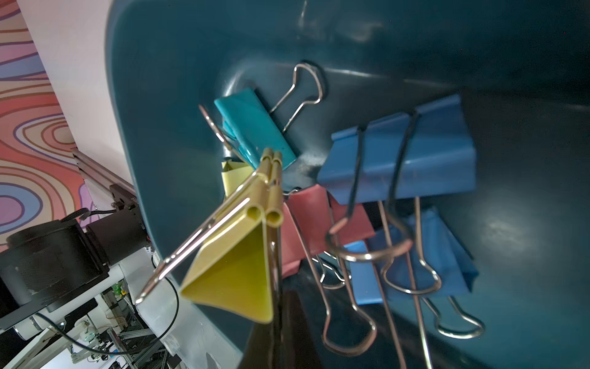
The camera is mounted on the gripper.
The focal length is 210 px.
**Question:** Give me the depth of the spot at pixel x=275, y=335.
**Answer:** 6.7 centimetres

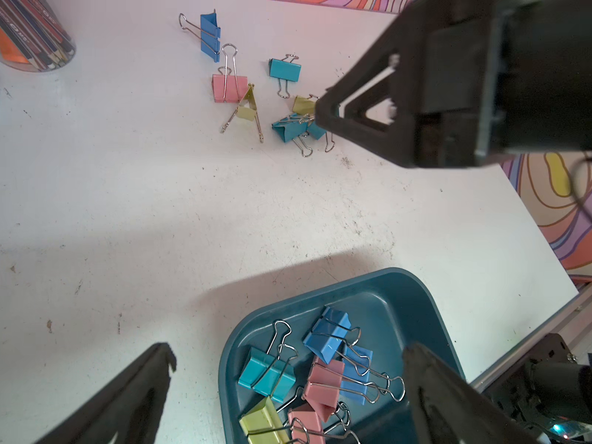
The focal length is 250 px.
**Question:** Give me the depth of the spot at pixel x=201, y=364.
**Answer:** 24.9 centimetres

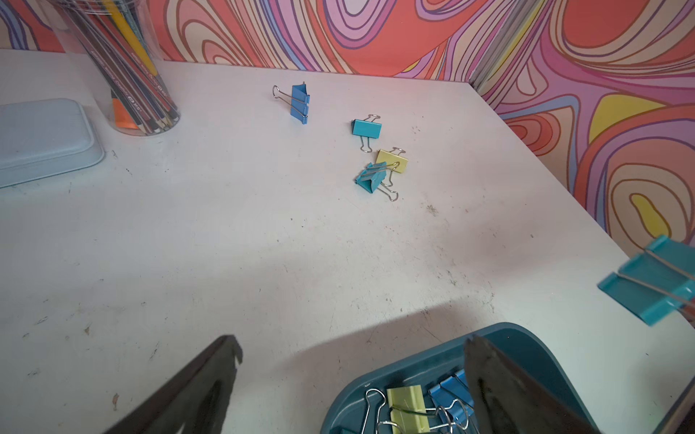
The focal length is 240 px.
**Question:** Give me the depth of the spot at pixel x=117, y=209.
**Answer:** 26.8 centimetres

